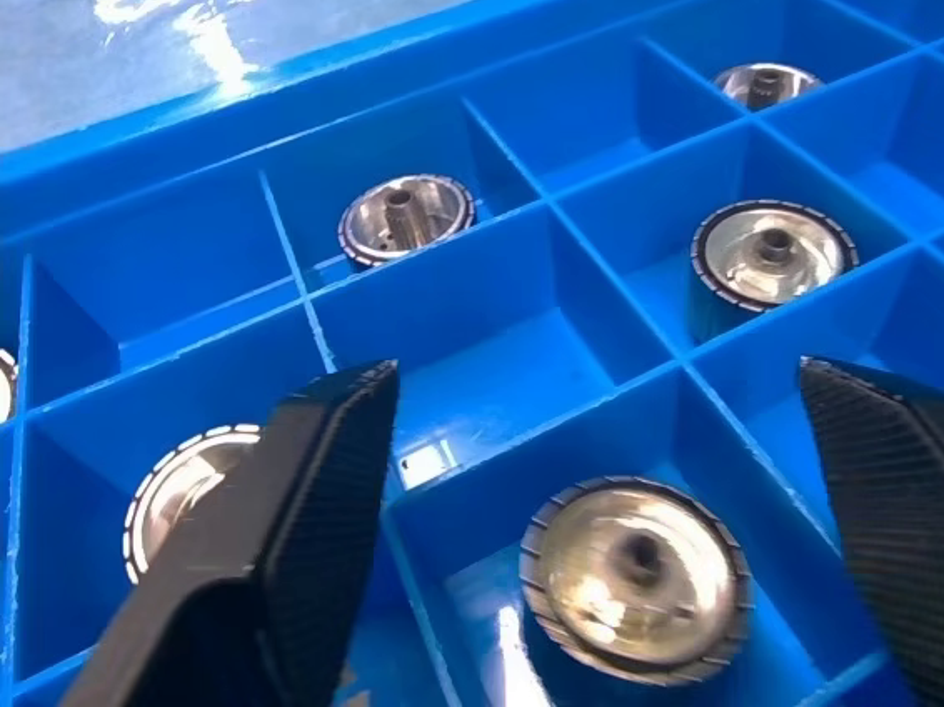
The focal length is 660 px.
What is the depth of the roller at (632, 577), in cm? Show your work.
Physical span ≈ 3.8 cm
Opposite edges: (525, 540), (747, 618)
Span in the image = √((747 − 525)² + (618 − 540)²) = 235 px
Depth = focal length × physical span ÷ span in the image = 660 × 3.8 ÷ 235 = 10.7 cm
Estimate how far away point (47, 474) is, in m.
0.12
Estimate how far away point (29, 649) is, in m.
0.10
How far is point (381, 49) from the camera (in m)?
0.16
